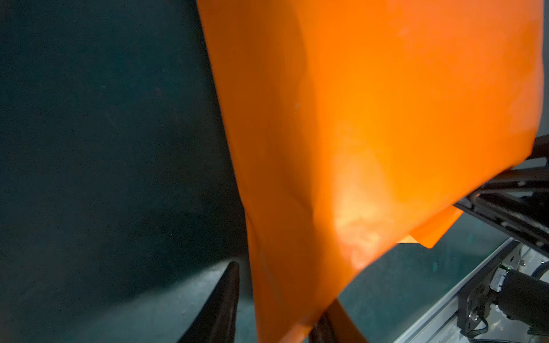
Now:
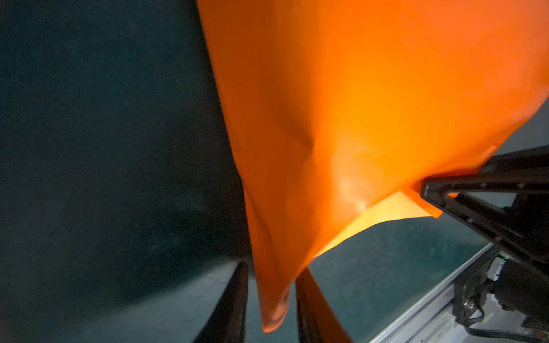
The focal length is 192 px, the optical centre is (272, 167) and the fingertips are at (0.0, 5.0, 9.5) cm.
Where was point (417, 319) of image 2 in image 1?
[422, 333]
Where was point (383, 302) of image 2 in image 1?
[388, 319]
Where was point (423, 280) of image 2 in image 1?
[427, 295]
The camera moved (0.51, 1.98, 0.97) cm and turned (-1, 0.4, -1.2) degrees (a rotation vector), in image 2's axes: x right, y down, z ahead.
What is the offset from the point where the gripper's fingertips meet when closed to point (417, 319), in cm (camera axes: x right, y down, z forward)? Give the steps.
Same point in image 1: (422, 333)
Lens distortion: small
Corrected for the turn = (422, 333) rotated by (1, -0.4, 1.2) degrees = (414, 329)
Disparity in y = 329 - 319 = 10 px
Pixels from centre = 329 - 167 = 162 px
Depth = (focal length * move down - pixels from centre * move ahead) / disparity = (192 * 1.98 - 162 * 0.97) / 10 = (380.16 - 157.14) / 10 = 223.02 / 10 = 22.3 cm
Right of the camera ≈ 16.9 cm
Down from the camera ≈ 16.6 cm
Offset = (right, down, depth) - fingertips = (16.9, 16.6, 22.3) - (0.0, 5.0, 9.5) = (16.9, 11.6, 12.8) cm
If I closed now, would that point be between the fingertips? no
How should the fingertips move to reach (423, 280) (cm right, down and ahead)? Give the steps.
Same point in image 1: (427, 295)
Lens distortion: small, but non-square pixels can throw off triangulation
Depth ≈ 22.5 cm
Right of the camera ≈ 17.7 cm
Down from the camera ≈ 12.5 cm
Offset = (right, down, depth) - fingertips = (17.7, 12.5, 22.5) - (0.0, 5.0, 9.5) = (17.7, 7.5, 13.0) cm
If I closed now, would that point be between the fingertips? no
